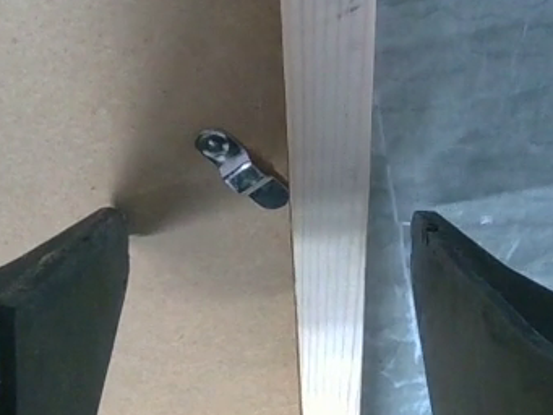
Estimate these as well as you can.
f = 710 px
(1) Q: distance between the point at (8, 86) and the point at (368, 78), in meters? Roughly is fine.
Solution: 0.07 meters
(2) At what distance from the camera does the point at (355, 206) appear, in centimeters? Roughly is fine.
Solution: 14 centimeters
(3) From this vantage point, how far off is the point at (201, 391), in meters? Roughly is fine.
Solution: 0.22 meters
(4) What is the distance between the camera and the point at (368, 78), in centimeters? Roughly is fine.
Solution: 12 centimeters
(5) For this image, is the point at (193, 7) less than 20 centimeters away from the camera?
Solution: Yep
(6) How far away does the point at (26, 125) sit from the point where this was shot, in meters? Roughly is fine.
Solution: 0.15 meters
